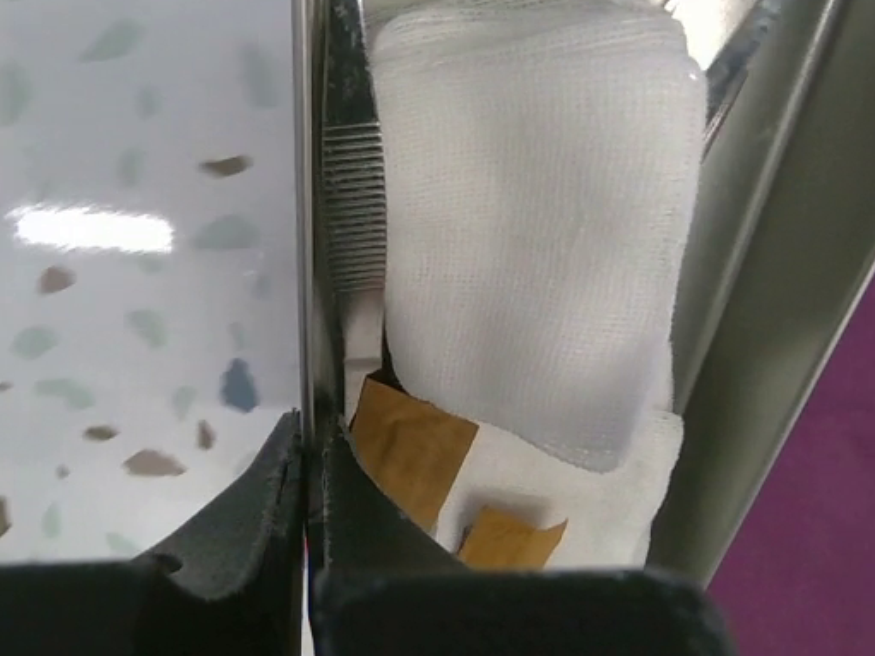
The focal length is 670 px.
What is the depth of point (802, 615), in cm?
33.2
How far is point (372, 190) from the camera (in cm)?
14.9
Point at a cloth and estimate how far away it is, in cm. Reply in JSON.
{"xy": [541, 93], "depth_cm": 14.5}
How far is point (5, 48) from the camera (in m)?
0.180
